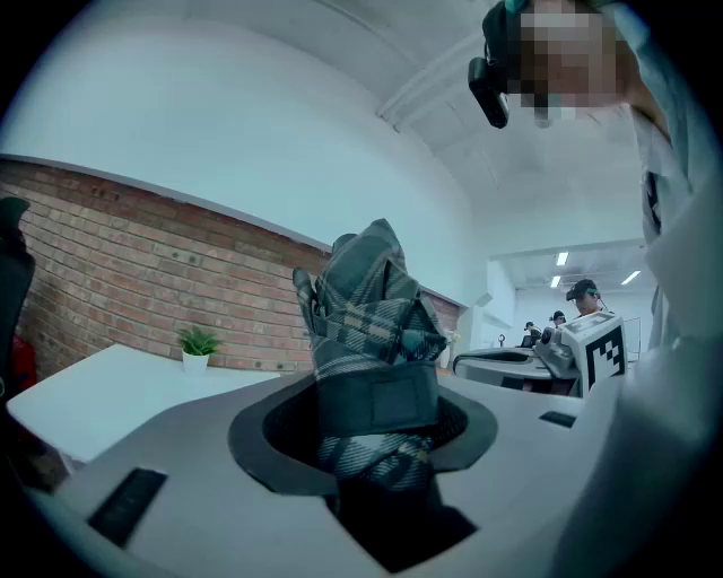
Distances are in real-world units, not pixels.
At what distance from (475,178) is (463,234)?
94.1 cm

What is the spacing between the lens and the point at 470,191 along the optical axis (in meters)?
2.260

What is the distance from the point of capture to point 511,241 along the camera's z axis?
6.224 feet

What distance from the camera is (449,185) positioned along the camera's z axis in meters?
1.955

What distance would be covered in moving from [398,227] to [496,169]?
2.149m

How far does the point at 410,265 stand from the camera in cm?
129.9

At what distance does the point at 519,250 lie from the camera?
1813mm

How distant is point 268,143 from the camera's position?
654 millimetres

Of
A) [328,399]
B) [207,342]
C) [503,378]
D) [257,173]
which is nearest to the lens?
[328,399]

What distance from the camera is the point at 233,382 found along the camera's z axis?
1.854ft

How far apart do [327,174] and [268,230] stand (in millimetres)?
463

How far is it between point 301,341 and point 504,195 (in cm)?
329.4

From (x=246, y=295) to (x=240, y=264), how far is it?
6.00 inches

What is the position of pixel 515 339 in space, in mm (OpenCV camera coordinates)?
(4135, 1365, 3561)

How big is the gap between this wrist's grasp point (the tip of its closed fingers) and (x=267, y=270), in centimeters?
86.2

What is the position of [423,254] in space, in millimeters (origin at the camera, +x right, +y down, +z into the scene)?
(534, -295, 1415)

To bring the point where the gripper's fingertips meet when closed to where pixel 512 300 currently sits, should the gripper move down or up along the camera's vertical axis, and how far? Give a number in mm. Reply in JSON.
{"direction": "down", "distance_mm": 289}

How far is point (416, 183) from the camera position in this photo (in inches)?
56.53

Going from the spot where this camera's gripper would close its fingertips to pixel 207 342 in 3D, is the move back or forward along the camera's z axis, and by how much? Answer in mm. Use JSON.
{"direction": "forward", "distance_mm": 420}

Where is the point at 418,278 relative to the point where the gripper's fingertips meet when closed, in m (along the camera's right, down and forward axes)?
(0.463, -0.138, 1.255)

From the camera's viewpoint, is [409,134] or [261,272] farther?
[409,134]

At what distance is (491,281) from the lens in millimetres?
2318

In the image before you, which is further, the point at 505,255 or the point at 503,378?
the point at 505,255

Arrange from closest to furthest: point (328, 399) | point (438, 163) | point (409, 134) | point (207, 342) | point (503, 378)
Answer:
1. point (328, 399)
2. point (503, 378)
3. point (207, 342)
4. point (409, 134)
5. point (438, 163)

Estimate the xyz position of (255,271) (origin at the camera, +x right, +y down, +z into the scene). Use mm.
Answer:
(-525, -85, 770)

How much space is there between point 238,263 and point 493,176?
3.189 m

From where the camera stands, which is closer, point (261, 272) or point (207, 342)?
point (207, 342)
